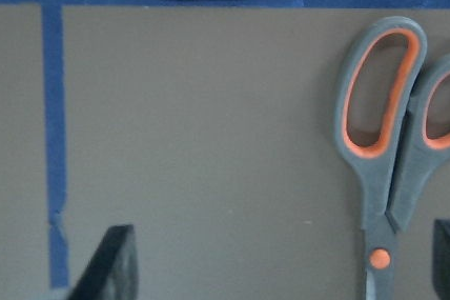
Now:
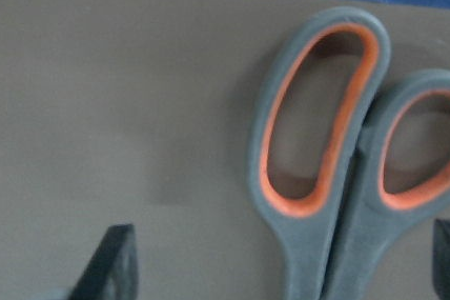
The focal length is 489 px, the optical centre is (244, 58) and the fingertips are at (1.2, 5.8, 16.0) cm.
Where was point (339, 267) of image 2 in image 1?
[398, 189]
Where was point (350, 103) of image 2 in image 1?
[401, 81]
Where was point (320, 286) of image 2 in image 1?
[386, 202]
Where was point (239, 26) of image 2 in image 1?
[321, 34]
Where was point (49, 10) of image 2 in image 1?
[194, 34]
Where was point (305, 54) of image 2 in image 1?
[368, 51]
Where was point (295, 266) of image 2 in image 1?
[368, 189]
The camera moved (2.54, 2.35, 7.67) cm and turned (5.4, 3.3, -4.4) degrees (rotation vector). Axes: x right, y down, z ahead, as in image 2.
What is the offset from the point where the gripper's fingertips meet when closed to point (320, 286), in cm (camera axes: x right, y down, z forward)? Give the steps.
Same point in image 1: (386, 202)
Lens distortion: small
Without the rotation = (386, 202) rotated by (-5.4, -3.3, 4.4) degrees = (347, 261)
Shift in x = 347 - 320 = 27 px
Pixels from centre = 347 - 244 = 103 px
Depth = (focal length * move right - pixels from centre * move ahead) / shift = (489 * 2.54 - 103 * 7.67) / 27 = (1242.06 - 790.01) / 27 = 452.05 / 27 = 16.7 cm
Right of the camera = (x - centre x) * depth / focal length = (320 - 244) * 16.7 / 489 = 2.6 cm
Down from the camera = (y - centre y) * depth / focal length = (286 - 58) * 16.7 / 489 = 7.8 cm
Offset = (right, down, depth) - fingertips = (2.6, 7.8, 16.7) - (1.2, 5.8, 16.0) = (1.4, 2.0, 0.7) cm
Would closing now pinch that exact spot? no
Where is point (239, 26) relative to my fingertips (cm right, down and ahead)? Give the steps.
Same point in image 1: (321, 34)
Lens distortion: small
Without the rotation = (321, 34) rotated by (-5.4, -3.3, 4.4) degrees = (292, 85)
Shift in y = 85 - 26 = 59 px
Pixels from centre = 85 - 58 = 27 px
Depth = (focal length * move down - pixels from centre * move ahead) / shift = (489 * 2.35 - 27 * 7.67) / 59 = (1149.15 - 207.09) / 59 = 942.06 / 59 = 16.0 cm
Right of the camera = (x - centre x) * depth / focal length = (239 - 244) * 16.0 / 489 = -0.2 cm
Down from the camera = (y - centre y) * depth / focal length = (26 - 58) * 16.0 / 489 = -1.0 cm
Offset = (right, down, depth) - fingertips = (-0.2, -1.0, 16.0) - (1.2, 5.8, 16.0) = (-1.4, -6.8, 0.0) cm
Would closing now pinch that exact spot? no
